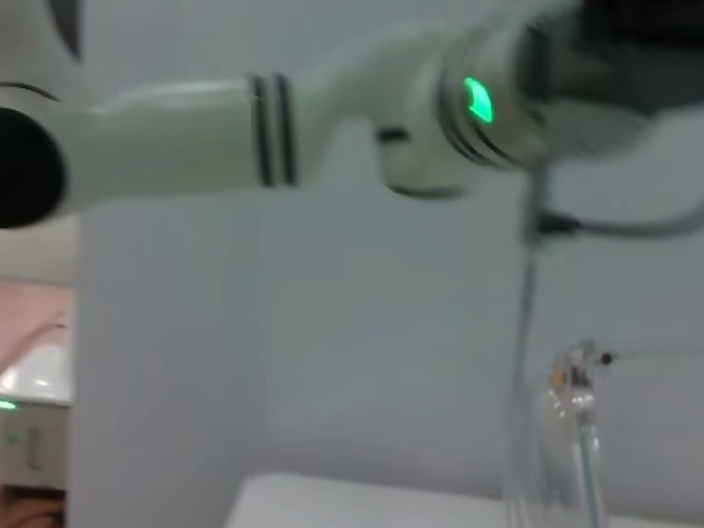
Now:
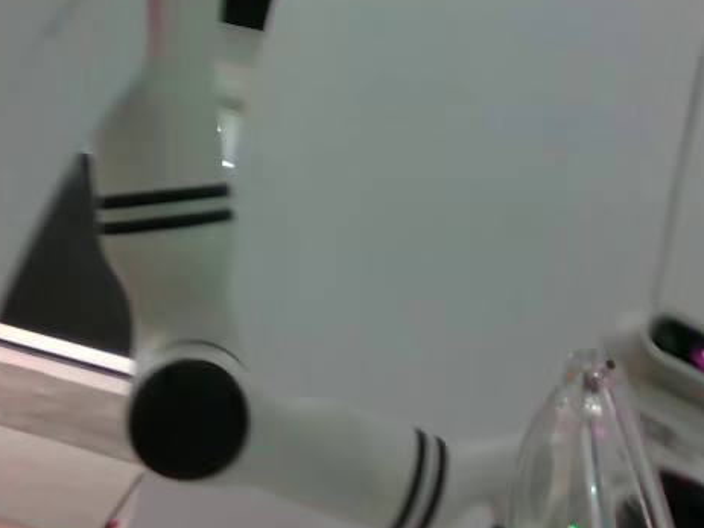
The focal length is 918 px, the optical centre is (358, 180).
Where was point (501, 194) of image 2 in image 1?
out of view
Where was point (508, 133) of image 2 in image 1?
out of view
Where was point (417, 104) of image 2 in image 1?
out of view
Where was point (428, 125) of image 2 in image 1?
out of view
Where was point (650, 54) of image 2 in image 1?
out of view
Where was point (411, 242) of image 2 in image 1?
out of view
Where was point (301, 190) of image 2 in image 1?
out of view
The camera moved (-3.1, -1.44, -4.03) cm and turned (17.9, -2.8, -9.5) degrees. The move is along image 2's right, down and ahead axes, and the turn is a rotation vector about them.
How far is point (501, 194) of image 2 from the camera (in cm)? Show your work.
Same point in image 1: out of view, so can't triangulate
Depth ≈ 73.5 cm
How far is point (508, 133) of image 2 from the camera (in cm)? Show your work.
Same point in image 1: out of view, so can't triangulate
Depth ≈ 74.3 cm
